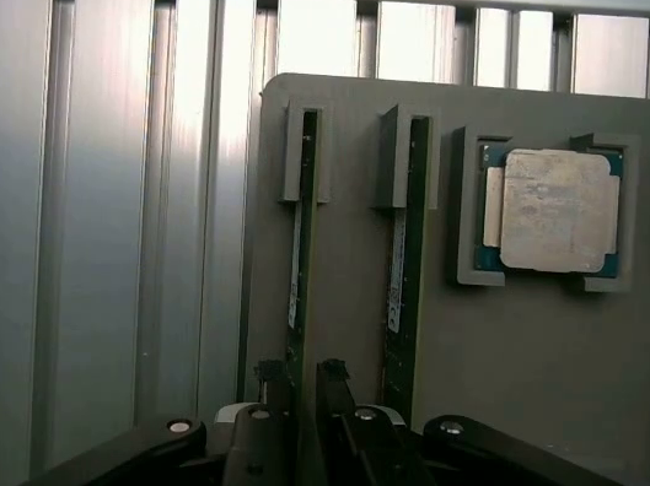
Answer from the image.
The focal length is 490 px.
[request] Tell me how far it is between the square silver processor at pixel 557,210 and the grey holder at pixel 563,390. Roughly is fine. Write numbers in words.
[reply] seventy-two millimetres
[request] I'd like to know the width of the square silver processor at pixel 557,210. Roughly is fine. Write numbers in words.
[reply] forty-three millimetres
